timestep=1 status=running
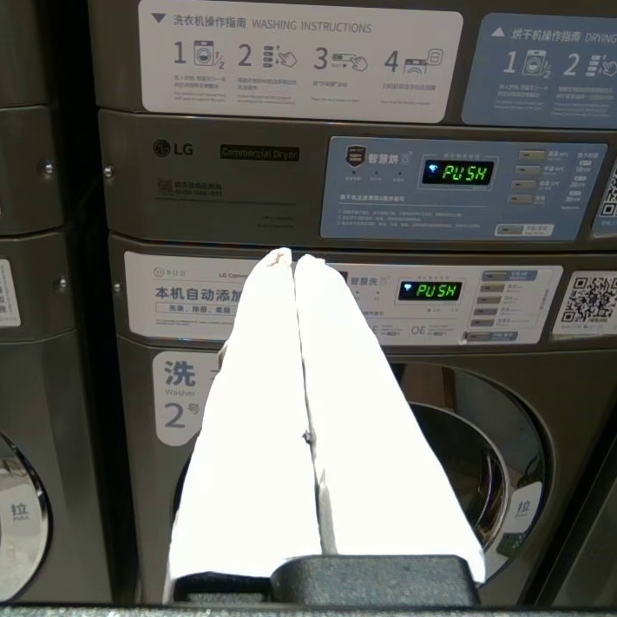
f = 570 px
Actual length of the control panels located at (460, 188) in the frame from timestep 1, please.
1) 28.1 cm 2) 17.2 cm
1
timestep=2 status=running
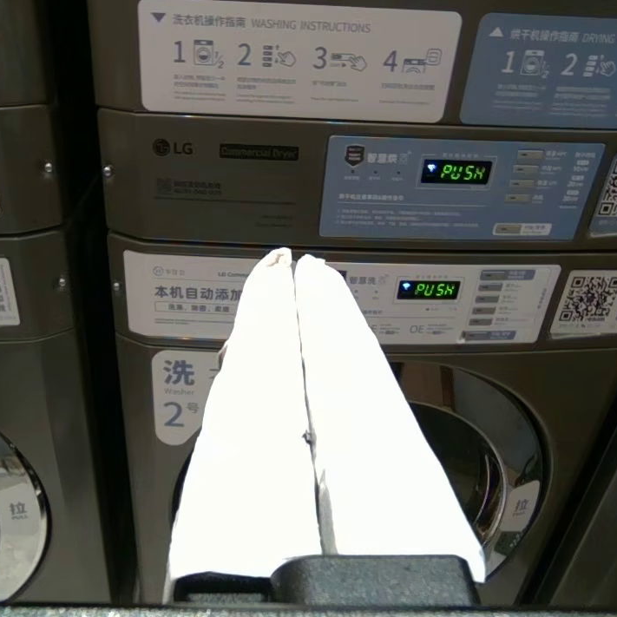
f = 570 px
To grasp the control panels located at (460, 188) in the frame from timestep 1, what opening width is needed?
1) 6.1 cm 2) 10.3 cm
2
